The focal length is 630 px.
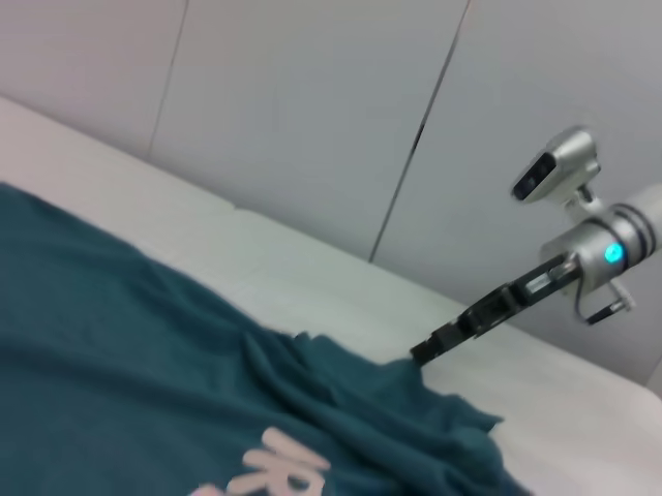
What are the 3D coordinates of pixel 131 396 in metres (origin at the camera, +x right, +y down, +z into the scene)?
(-0.118, 0.088, 0.389)

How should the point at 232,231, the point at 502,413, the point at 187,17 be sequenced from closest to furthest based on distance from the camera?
the point at 502,413 → the point at 232,231 → the point at 187,17

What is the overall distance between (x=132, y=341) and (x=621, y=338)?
616 millimetres

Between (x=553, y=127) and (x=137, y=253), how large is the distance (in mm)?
520

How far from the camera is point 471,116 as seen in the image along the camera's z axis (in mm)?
812

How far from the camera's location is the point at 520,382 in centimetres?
64.4

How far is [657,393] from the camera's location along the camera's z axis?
0.797m

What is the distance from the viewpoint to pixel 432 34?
31.87 inches

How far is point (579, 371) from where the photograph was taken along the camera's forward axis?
73.9 centimetres

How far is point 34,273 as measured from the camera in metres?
0.502

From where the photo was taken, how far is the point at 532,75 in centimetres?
77.9

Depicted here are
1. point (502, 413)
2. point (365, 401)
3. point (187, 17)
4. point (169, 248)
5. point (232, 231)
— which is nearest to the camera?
point (365, 401)

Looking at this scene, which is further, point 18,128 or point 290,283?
point 18,128

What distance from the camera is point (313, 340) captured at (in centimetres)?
52.9

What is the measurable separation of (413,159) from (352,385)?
0.450 m

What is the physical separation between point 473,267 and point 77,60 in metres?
0.688

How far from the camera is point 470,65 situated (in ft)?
2.628

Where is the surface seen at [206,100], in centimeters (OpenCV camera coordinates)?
(-17.5, -22.6, 93.9)

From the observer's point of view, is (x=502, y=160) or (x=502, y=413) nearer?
(x=502, y=413)

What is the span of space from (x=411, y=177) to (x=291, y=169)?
0.177m

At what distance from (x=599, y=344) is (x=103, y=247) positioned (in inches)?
23.95

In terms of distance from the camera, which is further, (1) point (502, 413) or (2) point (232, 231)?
(2) point (232, 231)

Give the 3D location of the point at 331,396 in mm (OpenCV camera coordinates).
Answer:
(5, 103, 451)
